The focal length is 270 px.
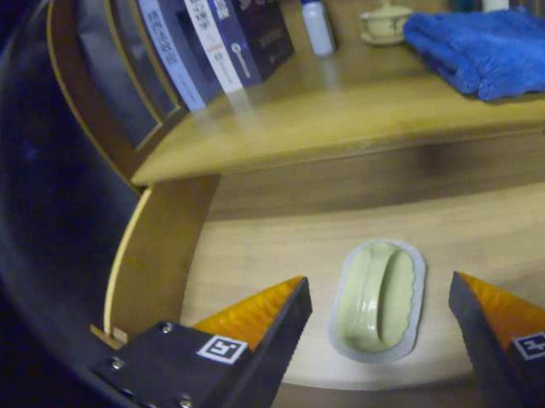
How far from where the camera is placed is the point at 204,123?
1.096 ft

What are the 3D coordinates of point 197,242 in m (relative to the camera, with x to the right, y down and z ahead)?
(-0.109, 0.061, 0.374)

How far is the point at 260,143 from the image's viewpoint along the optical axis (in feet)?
0.793

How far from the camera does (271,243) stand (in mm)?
316

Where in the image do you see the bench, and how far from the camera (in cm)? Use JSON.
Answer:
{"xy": [343, 118], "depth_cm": 21.7}

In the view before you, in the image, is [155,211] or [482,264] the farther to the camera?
[155,211]

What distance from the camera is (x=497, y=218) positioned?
0.202 meters

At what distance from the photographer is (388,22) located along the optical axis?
0.261 meters

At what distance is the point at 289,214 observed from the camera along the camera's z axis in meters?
0.329

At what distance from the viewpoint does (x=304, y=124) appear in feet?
0.767

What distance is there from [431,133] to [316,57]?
0.294 metres

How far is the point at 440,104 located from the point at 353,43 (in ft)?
0.934

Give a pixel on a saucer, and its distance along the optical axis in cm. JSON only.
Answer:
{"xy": [384, 41], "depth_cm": 28.9}

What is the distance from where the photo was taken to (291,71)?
361 mm

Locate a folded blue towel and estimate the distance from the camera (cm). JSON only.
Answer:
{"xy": [503, 52], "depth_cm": 11.9}

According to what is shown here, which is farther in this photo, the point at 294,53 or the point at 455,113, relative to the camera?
the point at 294,53

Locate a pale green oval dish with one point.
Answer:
(378, 298)

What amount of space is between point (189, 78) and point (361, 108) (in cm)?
26.7

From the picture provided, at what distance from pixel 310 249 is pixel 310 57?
0.333 meters

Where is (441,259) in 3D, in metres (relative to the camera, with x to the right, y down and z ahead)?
(0.150, 0.063, 0.212)

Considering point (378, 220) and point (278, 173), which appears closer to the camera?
point (378, 220)
